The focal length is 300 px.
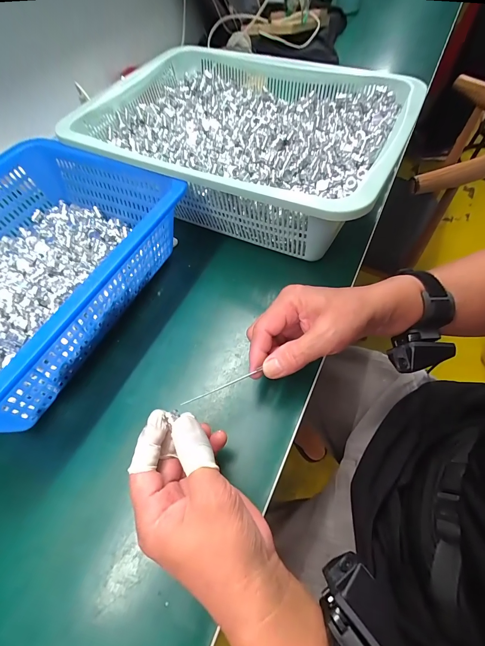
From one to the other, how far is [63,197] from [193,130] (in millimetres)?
229

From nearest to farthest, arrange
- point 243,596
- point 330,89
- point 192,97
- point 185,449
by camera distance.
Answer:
point 243,596
point 185,449
point 330,89
point 192,97

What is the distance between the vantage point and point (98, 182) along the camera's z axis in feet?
1.367

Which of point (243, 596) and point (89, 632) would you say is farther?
point (89, 632)

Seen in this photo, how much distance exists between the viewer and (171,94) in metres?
0.538

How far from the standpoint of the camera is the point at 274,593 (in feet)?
0.628

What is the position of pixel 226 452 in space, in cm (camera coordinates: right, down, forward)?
(-1.5, 12.3, 29.0)

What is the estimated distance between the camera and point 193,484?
0.685 feet

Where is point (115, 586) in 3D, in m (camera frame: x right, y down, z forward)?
(-0.136, 0.283, 0.326)

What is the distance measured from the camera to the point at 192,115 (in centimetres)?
53.1

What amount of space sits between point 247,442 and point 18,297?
0.918 feet

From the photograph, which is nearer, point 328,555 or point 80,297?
point 80,297

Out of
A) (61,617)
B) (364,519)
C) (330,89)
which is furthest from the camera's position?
(330,89)

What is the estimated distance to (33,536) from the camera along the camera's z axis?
12.30 inches

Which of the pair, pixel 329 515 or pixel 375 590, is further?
pixel 329 515

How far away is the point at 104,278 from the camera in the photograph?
0.906 ft

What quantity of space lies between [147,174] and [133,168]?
0.070 ft

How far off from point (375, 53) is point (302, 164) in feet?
1.647

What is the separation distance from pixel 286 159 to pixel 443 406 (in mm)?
402

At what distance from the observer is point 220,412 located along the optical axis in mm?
312

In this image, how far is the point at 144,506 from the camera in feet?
0.698

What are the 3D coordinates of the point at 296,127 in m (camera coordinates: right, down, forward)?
(0.074, -0.269, 0.417)

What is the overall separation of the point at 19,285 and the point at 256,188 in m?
0.275
